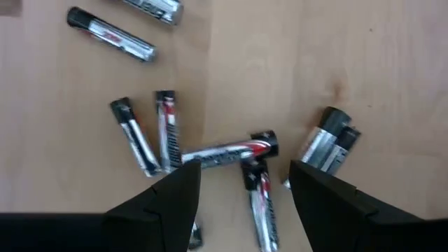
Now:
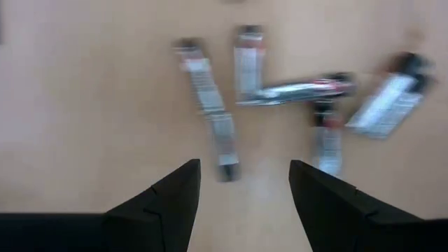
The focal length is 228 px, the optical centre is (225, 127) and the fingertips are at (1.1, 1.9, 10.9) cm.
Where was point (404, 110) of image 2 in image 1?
[331, 166]
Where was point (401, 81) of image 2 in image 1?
[326, 136]
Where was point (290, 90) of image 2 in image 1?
[219, 152]
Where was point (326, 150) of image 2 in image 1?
[263, 216]
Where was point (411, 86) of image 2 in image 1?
[335, 141]
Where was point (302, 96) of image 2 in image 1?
[231, 158]
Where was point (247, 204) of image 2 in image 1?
out of view
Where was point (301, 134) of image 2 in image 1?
[238, 198]
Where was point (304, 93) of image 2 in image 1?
[232, 156]
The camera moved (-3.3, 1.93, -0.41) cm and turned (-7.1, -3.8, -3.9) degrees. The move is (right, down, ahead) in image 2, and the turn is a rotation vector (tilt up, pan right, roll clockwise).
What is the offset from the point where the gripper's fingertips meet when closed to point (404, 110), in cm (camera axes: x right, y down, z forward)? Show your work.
In image 1: (331, 166)
Lens distortion: small
With the camera's turn undone = (331, 166) rotated by (7.1, 3.8, 3.9) degrees = (346, 146)
Disparity in x = 346 − 404 = -58 px
Pixels from centre = 346 − 225 = 121 px
Depth = (focal length × move right − pixels from centre × move ahead) ÷ disparity = (228 × (-3.3) − 121 × (-0.41)) ÷ (-58) = (-752.4 − (-49.61)) ÷ (-58) = -702.79 ÷ (-58) = 12.1 cm
Right of the camera ≈ 9.7 cm
Down from the camera ≈ -0.9 cm
From the fingertips = (right, down, depth) − fingertips = (9.7, -0.9, 12.1) − (1.1, 1.9, 10.9) = (8.6, -2.8, 1.2) cm
Between the fingers? no
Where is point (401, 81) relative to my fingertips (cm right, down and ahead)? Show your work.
In image 1: (326, 136)
Lens distortion: small
With the camera's turn undone = (326, 136) rotated by (7.1, 3.8, 3.9) degrees = (345, 115)
Disparity in x = 345 − 401 = -56 px
Pixels from centre = 345 − 225 = 120 px
Depth = (focal length × move right − pixels from centre × move ahead) ÷ disparity = (228 × (-3.3) − 120 × (-0.41)) ÷ (-56) = (-752.4 − (-49.2)) ÷ (-56) = -703.2 ÷ (-56) = 12.6 cm
Right of the camera ≈ 9.9 cm
Down from the camera ≈ -2.6 cm
From the fingertips = (right, down, depth) − fingertips = (9.9, -2.6, 12.6) − (1.1, 1.9, 10.9) = (8.8, -4.5, 1.7) cm
Between the fingers? no
